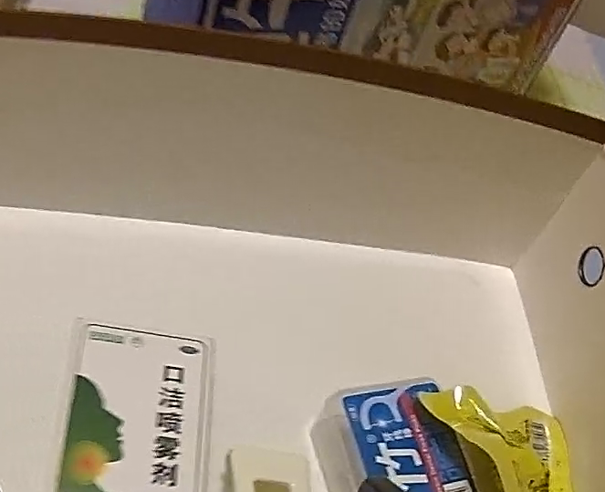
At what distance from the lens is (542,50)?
473 millimetres

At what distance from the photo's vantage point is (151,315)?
12.02 inches

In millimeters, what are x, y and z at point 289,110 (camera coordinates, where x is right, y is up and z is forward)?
(-5, 58, 292)

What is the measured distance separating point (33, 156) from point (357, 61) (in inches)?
5.90

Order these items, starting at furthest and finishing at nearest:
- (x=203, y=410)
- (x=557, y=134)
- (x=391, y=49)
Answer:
(x=391, y=49)
(x=557, y=134)
(x=203, y=410)

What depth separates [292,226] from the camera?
351mm

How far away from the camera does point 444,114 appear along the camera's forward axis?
0.988ft

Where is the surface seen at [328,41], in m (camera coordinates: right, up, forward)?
(0.018, 0.121, 0.392)

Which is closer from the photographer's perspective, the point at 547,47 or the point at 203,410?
the point at 203,410

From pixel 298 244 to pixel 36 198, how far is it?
0.136m

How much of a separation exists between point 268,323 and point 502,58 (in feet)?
0.903

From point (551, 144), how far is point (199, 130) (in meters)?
0.170

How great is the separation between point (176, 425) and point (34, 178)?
0.143 m

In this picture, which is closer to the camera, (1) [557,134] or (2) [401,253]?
(1) [557,134]

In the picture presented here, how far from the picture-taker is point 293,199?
1.099ft

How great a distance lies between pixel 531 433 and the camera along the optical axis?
0.314 meters

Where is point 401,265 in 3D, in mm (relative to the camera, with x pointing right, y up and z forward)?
(54, -10, 371)

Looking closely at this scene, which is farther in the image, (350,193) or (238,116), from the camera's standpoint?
(350,193)

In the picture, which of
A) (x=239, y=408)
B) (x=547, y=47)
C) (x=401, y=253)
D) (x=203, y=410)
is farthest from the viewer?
(x=547, y=47)

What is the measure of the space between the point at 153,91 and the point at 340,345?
5.77 inches

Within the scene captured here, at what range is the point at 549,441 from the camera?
12.56 inches

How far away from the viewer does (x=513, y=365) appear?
35.2cm

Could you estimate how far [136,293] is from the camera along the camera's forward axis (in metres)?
0.310
